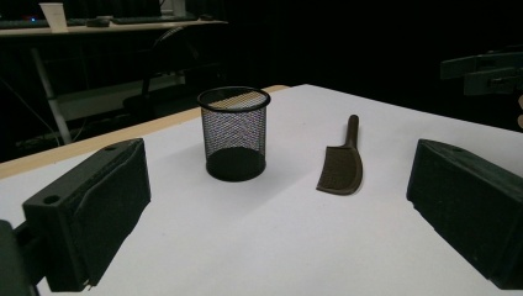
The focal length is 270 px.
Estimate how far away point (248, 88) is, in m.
0.362
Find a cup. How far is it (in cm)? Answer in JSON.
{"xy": [232, 131], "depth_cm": 30.9}
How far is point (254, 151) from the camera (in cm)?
33.4
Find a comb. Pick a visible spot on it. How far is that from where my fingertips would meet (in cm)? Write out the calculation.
Where the fingertips would meet: pixel (285, 152), depth ≈ 11.2 cm
Comb: pixel (342, 167), depth ≈ 36.4 cm
Ahead = object depth − fingertip depth = 36.4 − 11.2 = 25.2 cm
Right of the fingertips ≈ 10.0 cm
Down from the fingertips ≈ 2.4 cm
Total distance = √(ahead² + right² + down²) = √(25.2² + 10.0² + 2.4²) = 27.2 cm
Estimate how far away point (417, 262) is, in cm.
23.9
